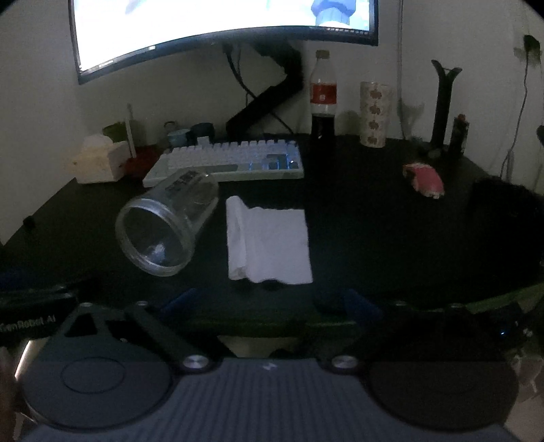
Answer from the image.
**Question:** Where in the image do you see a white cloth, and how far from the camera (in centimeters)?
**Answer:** (270,243), 31 centimeters

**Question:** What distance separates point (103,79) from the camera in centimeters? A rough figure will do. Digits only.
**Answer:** 58

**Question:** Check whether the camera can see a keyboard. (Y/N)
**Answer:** Y

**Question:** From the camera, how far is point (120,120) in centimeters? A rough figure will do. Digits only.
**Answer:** 67

